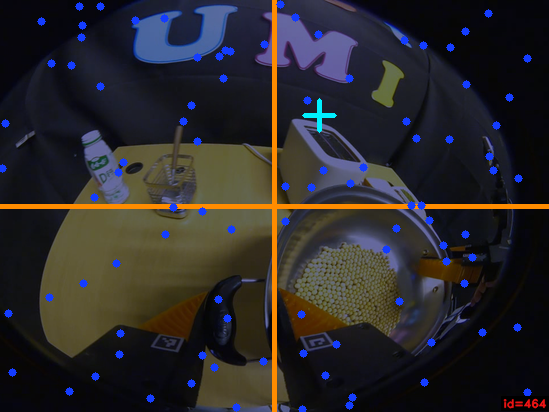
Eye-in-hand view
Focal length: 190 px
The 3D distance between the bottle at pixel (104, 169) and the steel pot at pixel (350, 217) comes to 43.5 cm.
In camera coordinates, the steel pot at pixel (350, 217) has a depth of 23.0 cm.
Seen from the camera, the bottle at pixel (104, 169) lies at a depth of 23.2 cm.
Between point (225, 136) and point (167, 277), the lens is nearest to point (167, 277).
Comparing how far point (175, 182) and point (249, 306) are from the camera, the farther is point (175, 182).
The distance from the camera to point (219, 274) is 27.3 cm.
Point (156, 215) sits 31.6 cm from the camera.
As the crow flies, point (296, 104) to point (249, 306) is 69.6 cm.
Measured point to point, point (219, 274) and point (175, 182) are 22.0 cm apart.
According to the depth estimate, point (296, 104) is 57.7 cm from the camera.
